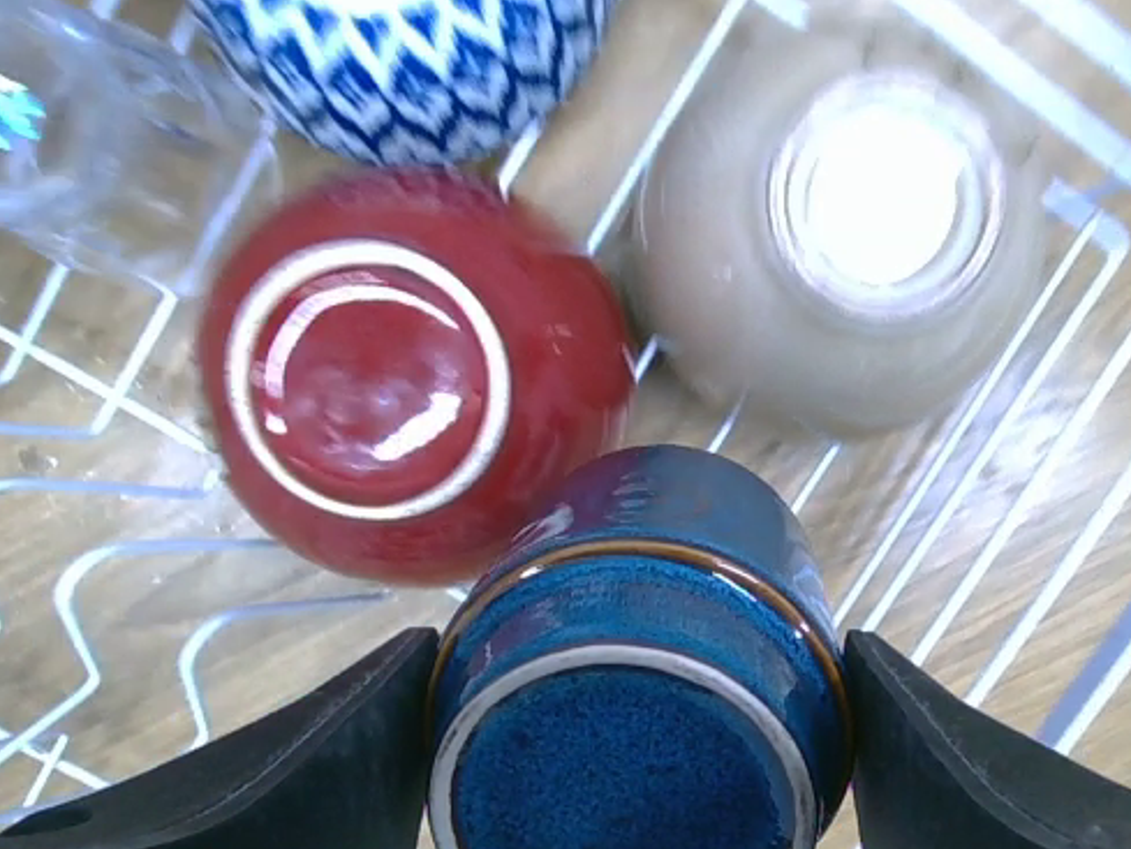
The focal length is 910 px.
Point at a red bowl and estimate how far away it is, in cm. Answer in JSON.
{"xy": [415, 352], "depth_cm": 19.4}
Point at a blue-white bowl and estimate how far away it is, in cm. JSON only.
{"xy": [389, 65], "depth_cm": 20.9}
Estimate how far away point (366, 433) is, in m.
0.20
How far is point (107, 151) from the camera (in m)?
0.18
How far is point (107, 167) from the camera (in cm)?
18.5
